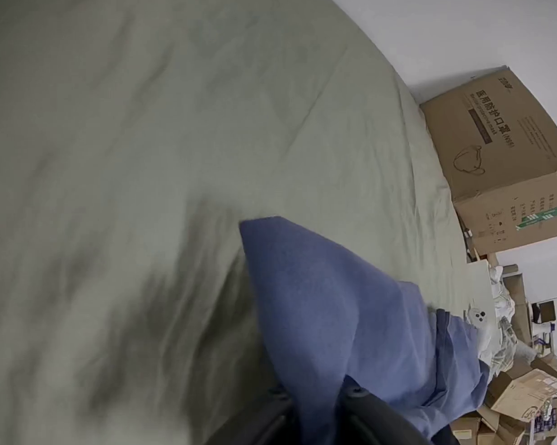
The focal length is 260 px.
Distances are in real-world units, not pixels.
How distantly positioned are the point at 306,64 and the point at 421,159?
1.276ft

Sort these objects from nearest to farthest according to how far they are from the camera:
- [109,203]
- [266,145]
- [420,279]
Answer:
[109,203]
[266,145]
[420,279]

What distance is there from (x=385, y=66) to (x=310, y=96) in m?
0.697

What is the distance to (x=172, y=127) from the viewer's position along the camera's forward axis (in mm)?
136

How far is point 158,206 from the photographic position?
0.117 metres

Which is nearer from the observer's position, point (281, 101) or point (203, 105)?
point (203, 105)

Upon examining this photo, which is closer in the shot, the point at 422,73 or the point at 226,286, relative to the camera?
the point at 226,286

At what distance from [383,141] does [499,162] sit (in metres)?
0.644

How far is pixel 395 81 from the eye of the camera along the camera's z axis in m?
0.733

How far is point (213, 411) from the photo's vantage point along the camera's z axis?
9.4cm

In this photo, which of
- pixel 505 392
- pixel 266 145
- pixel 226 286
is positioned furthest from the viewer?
pixel 505 392

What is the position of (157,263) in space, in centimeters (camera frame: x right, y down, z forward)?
(-5.5, 1.6, 10.7)

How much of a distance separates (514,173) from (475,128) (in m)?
0.267

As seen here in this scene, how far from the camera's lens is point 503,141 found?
654 mm

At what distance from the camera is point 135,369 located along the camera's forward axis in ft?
0.273

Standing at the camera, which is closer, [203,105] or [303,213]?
[203,105]

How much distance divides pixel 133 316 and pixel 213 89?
0.152m

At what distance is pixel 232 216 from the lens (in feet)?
0.468

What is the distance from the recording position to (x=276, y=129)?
0.197 metres

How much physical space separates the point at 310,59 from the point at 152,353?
34.9 cm

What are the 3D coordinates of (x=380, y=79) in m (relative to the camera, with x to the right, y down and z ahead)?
(0.238, -0.374, 0.562)

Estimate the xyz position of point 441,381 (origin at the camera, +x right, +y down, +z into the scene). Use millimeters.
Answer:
(174, 167, 200)

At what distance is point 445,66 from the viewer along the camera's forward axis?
0.840 meters
